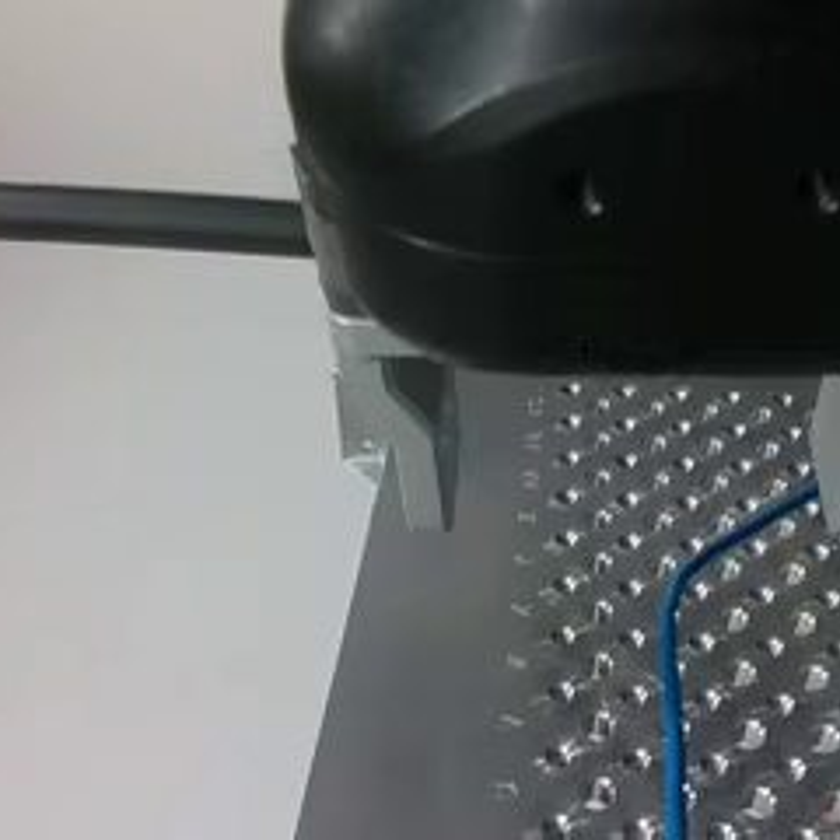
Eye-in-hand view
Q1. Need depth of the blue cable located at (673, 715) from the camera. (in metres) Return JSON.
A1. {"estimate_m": 0.282}

